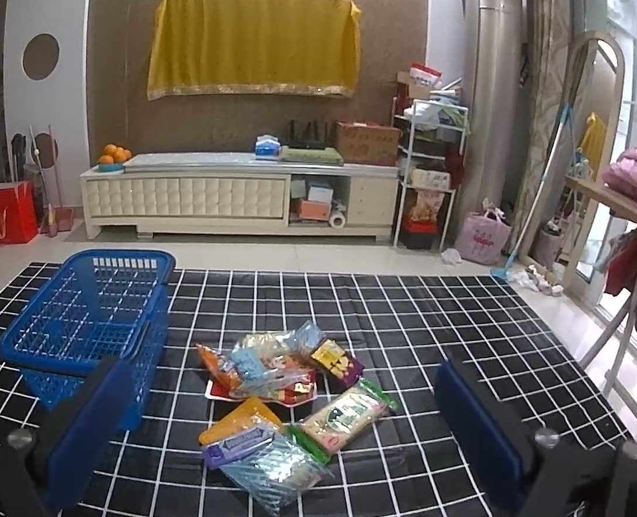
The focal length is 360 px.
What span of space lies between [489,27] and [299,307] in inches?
76.54

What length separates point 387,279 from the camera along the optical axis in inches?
30.26

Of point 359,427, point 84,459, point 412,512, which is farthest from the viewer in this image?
point 359,427

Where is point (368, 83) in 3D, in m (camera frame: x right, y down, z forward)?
(0.316, -1.035, 1.954)

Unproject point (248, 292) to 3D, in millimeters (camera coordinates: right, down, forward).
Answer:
(-132, 65, 672)

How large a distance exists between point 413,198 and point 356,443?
168.9cm

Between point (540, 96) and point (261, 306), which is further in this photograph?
point (540, 96)

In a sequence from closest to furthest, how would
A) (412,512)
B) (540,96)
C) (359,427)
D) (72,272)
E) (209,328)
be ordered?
(412,512)
(359,427)
(72,272)
(209,328)
(540,96)

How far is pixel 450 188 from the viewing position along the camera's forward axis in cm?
188.4

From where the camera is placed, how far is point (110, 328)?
0.522 meters

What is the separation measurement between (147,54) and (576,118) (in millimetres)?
2581

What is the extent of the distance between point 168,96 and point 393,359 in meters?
1.962

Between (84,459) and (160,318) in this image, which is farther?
(160,318)

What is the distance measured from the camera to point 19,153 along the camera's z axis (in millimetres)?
1629

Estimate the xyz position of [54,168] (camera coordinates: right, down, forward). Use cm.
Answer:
(-168.9, -58.9, 182.4)

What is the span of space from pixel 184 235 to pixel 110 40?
1.322m

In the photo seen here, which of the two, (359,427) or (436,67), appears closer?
(359,427)

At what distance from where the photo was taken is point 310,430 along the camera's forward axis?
393 mm

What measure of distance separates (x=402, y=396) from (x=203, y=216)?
1.598 meters

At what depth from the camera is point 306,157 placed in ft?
5.932

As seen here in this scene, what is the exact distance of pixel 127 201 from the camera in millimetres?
1718

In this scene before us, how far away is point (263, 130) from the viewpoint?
2000 mm

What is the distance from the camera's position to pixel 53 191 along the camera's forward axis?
1870 mm
